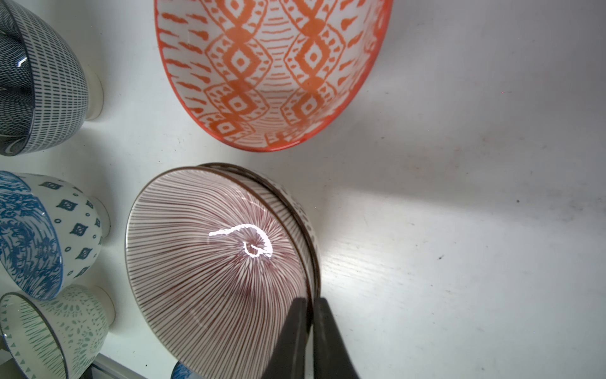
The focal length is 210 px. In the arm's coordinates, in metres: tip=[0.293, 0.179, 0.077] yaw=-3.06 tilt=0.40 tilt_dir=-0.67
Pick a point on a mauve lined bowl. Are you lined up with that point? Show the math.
Mauve lined bowl: pixel (217, 277)
Going straight down, the gripper lands at: (332, 242)
Error right in the picture: about -0.069 m
Error up in the picture: about -0.014 m
Picture right, in the arm's axes = (cos(yaw), sin(yaw)) = (cos(-3.06), sin(-3.06)) = (-0.997, -0.082)
Picture up, in the arm's axes = (-sin(yaw), cos(yaw)) = (0.082, -0.997)
Move = error right * picture right + error up * picture up = -0.069 * (-0.997, -0.082) + (-0.014) * (0.082, -0.997) = (0.068, 0.020) m
Goal = tip + move = (0.293, 0.179) + (0.068, 0.020) = (0.361, 0.199) m
Length of the move = sqrt(0.068^2 + 0.020^2) = 0.071 m
Lined up (within 0.02 m)? 0.071 >= 0.02, so no
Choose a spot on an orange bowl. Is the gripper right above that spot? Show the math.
Orange bowl: pixel (268, 65)
Going straight down, the gripper lands at: (332, 242)
Error right in the picture: about -0.045 m
Error up in the picture: about 0.116 m
Picture right, in the arm's axes = (cos(yaw), sin(yaw)) = (cos(-3.06), sin(-3.06)) = (-0.997, -0.082)
Picture up, in the arm's axes = (-sin(yaw), cos(yaw)) = (0.082, -0.997)
Move = error right * picture right + error up * picture up = -0.045 * (-0.997, -0.082) + 0.116 * (0.082, -0.997) = (0.054, -0.112) m
Goal = tip + move = (0.293, 0.179) + (0.054, -0.112) = (0.347, 0.067) m
Length of the move = sqrt(0.054^2 + (-0.112)^2) = 0.124 m
Lined up (within 0.02 m)? 0.124 >= 0.02, so no
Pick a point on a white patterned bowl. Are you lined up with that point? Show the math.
White patterned bowl: pixel (53, 221)
Going straight down, the gripper lands at: (332, 242)
Error right in the picture: about -0.222 m
Error up in the picture: about 0.008 m
Picture right, in the arm's axes = (cos(yaw), sin(yaw)) = (cos(-3.06), sin(-3.06)) = (-0.997, -0.082)
Picture up, in the arm's axes = (-sin(yaw), cos(yaw)) = (0.082, -0.997)
Move = error right * picture right + error up * picture up = -0.222 * (-0.997, -0.082) + 0.008 * (0.082, -0.997) = (0.222, 0.010) m
Goal = tip + move = (0.293, 0.179) + (0.222, 0.010) = (0.515, 0.189) m
Length of the move = sqrt(0.222^2 + 0.010^2) = 0.222 m
Lined up (within 0.02 m)? 0.222 >= 0.02, so no
